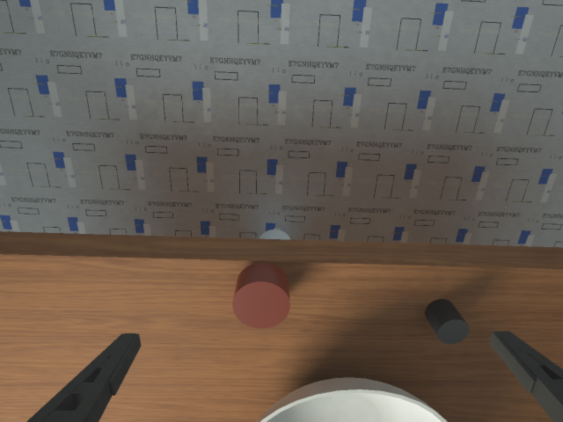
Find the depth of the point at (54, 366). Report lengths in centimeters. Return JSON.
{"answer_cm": 26.1}
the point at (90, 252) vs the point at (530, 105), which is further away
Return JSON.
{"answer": "point at (530, 105)"}
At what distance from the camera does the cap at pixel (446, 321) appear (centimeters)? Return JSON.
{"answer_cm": 22.3}
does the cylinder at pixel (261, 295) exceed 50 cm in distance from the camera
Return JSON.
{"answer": false}
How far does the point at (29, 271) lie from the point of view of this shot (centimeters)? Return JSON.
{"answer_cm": 22.8}
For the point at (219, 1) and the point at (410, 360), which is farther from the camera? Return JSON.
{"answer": "point at (219, 1)"}
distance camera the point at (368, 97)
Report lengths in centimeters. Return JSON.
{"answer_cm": 76.5}
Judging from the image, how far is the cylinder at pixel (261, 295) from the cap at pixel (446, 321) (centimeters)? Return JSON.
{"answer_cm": 12.1}
